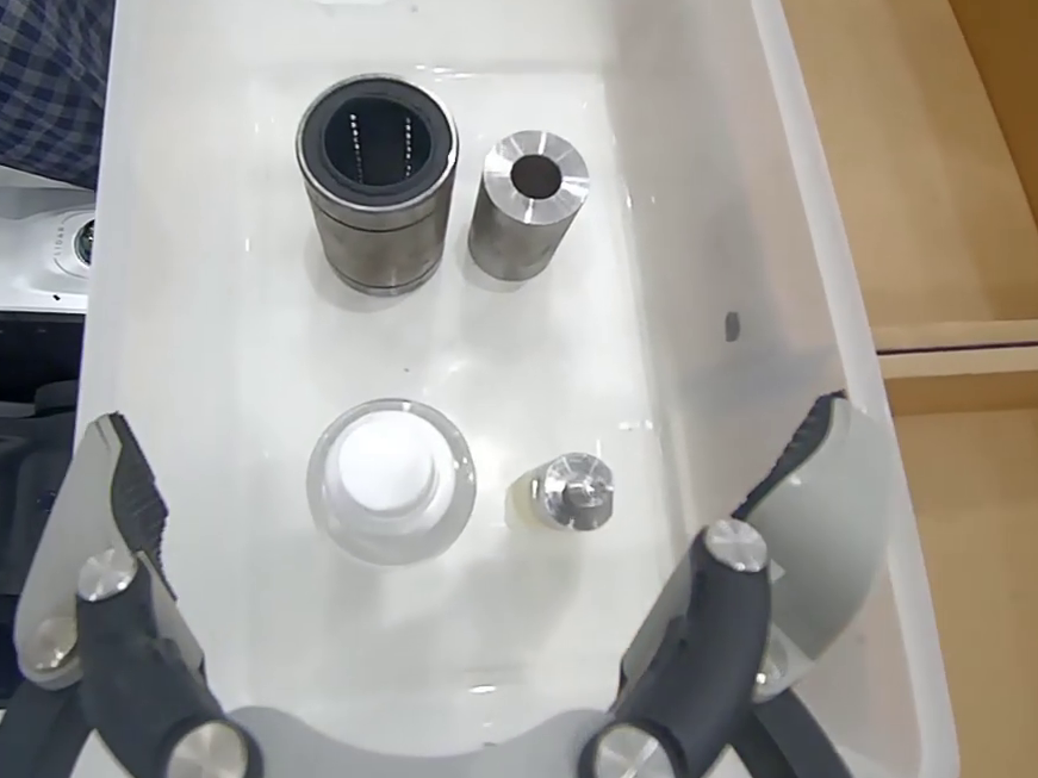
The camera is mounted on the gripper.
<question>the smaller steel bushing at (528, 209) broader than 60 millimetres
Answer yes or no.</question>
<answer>no</answer>
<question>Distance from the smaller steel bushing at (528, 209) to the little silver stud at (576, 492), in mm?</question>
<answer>The vector from the little silver stud at (576, 492) to the smaller steel bushing at (528, 209) has a length of 98 millimetres.</answer>
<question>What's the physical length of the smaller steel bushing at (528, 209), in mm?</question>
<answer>The longest visible dimension of the smaller steel bushing at (528, 209) is 60 millimetres.</answer>
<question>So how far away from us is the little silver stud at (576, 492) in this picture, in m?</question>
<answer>From the lens, the little silver stud at (576, 492) is about 0.177 metres away.</answer>
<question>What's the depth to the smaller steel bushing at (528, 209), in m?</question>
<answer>Along the camera's viewing axis, the smaller steel bushing at (528, 209) is 0.198 metres out.</answer>
